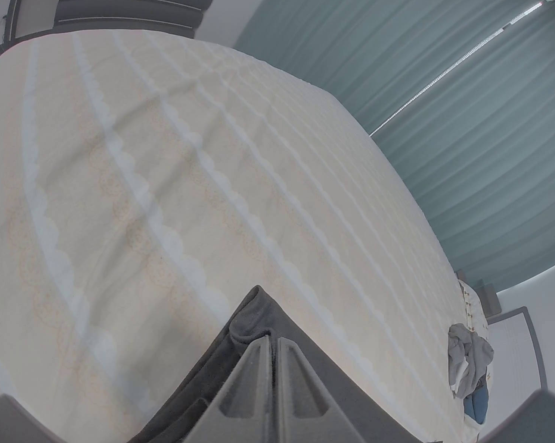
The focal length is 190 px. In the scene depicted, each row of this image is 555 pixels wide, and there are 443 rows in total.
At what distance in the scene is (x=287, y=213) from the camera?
8.77 inches

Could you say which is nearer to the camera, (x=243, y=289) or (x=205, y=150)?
(x=243, y=289)

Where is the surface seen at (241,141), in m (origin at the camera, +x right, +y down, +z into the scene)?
(-0.045, -0.102, 0.239)

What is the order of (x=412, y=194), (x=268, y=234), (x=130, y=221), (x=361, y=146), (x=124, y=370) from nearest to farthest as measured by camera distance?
(x=124, y=370), (x=130, y=221), (x=268, y=234), (x=361, y=146), (x=412, y=194)

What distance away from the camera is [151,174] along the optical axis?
0.14 metres

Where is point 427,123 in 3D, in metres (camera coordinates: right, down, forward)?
(1.033, -0.706, 1.076)

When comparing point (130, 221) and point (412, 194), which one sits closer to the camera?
point (130, 221)

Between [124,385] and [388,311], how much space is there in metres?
0.33

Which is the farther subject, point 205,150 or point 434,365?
point 434,365

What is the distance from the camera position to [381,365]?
190mm

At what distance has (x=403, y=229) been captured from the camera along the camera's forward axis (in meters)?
0.51

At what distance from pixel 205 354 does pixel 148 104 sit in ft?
0.82

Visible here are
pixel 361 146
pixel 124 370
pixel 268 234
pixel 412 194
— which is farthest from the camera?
pixel 412 194

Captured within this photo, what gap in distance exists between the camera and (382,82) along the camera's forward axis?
3.729 ft

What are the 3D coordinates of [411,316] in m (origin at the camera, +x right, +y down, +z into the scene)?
(0.259, 0.175, 0.298)

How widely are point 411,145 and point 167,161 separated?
5.145ft

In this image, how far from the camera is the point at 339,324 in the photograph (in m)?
0.19

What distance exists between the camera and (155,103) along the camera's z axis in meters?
0.18

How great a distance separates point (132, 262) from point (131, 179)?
0.07 meters

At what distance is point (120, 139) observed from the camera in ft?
0.46

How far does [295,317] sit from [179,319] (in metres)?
0.10

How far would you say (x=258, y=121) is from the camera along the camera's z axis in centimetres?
29.4

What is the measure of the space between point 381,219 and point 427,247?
17.64 inches
